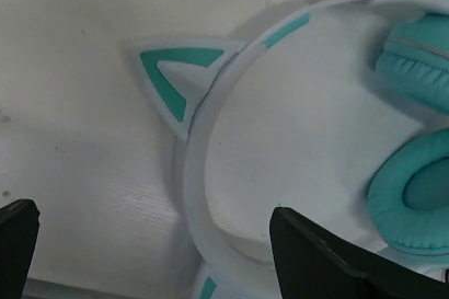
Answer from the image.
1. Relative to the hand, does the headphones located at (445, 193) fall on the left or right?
right
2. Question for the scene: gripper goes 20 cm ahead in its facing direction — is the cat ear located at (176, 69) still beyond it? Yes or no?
no
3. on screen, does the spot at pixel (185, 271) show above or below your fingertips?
below
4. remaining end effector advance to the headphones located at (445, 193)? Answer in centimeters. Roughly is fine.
6 cm
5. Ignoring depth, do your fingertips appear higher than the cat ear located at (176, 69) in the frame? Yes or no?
no
